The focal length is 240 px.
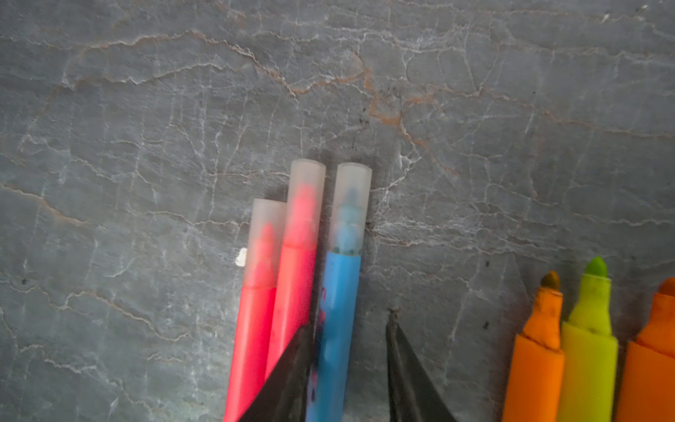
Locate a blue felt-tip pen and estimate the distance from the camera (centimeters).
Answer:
(338, 293), 9.7 centimeters

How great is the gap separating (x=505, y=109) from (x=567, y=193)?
43 millimetres

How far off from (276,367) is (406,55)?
5.15 inches

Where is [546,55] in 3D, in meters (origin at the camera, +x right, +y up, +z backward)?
(0.090, 0.062, -0.107)

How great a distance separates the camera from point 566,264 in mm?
100

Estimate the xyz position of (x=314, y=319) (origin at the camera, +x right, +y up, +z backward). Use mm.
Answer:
(-15, -50, -110)

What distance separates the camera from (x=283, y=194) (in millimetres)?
116

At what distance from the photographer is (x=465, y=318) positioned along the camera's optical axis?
0.102 metres

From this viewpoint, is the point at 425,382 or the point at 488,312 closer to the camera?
the point at 425,382

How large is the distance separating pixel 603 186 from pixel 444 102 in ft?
0.241

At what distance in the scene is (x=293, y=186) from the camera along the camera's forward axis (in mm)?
106

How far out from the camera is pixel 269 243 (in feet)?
0.347

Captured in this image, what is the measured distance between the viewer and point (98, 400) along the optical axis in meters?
0.117

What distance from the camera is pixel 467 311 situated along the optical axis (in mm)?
102

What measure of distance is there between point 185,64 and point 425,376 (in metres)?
0.169

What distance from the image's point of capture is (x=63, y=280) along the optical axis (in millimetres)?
124

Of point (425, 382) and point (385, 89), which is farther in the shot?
point (385, 89)

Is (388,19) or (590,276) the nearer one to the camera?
(590,276)
